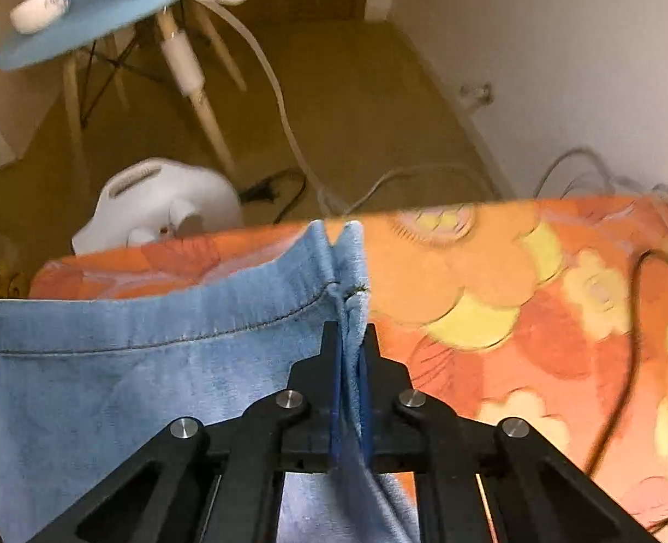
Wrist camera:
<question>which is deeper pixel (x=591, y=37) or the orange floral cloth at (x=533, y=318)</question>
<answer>Pixel (x=591, y=37).</answer>
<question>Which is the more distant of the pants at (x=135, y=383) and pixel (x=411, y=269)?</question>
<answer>Pixel (x=411, y=269).</answer>
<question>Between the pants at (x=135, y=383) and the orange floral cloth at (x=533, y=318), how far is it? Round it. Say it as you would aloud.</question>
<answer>Eight inches.</answer>
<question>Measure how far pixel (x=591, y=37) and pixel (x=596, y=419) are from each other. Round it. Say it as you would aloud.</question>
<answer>Twenty inches.</answer>
